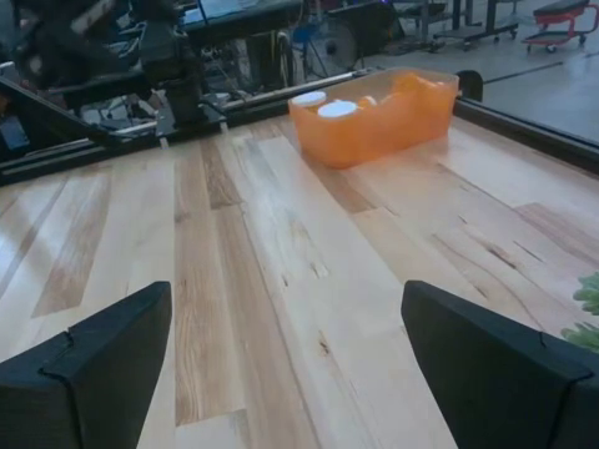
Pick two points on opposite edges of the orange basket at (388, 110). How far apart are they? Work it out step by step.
Actual size ≈ 20.2 cm
Edges: (298, 139), (457, 91)
Size in the image = √((457 - 298)² + (139 - 91)²) = 166 px
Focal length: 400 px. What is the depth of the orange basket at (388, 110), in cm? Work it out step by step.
Distance from the camera = focal length · actual size / size in the image = 400 · 20.2 / 166 = 48.7 cm
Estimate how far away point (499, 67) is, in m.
3.575
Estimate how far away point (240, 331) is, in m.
0.297
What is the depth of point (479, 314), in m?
0.081
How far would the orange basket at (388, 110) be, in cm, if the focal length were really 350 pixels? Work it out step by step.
Distance from the camera = focal length · actual size / size in the image = 350 · 20.2 / 166 = 42.6 cm
